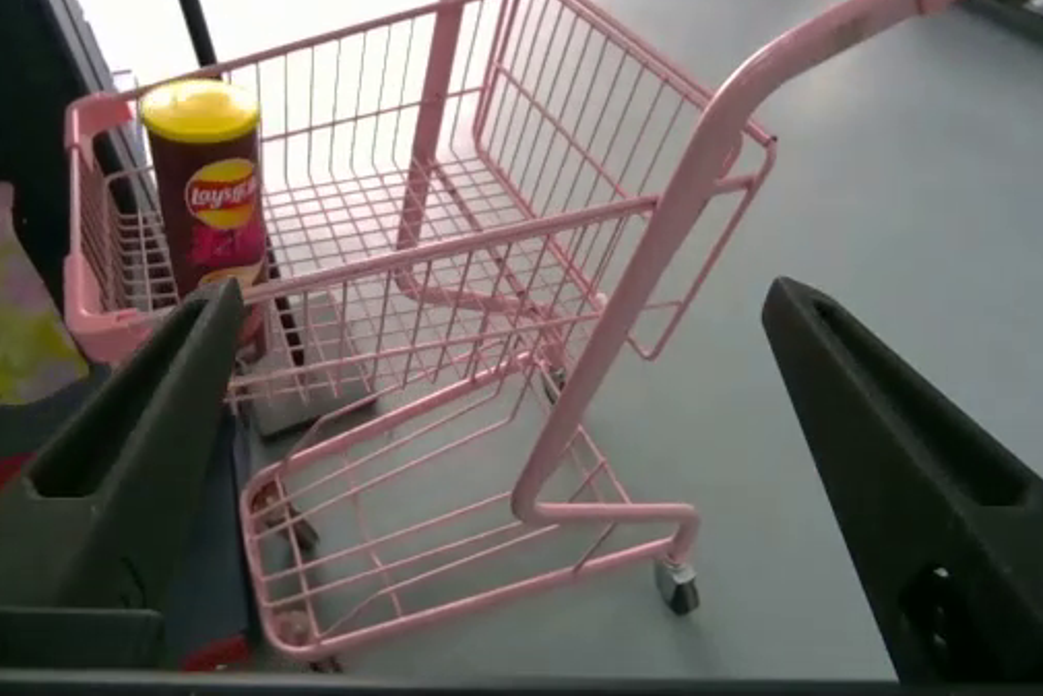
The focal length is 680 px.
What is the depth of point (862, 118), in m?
2.08
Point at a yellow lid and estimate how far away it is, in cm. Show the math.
Position in the image: (199, 110)
Endpoints: (139, 110), (257, 110)
Size in the image = 257 - 139 = 118 px
True size: about 6.6 cm
Distance = focal length * true size / size in the image = 680 * 6.6 / 118 = 38.0 cm
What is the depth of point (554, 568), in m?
1.06
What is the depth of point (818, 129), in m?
2.04
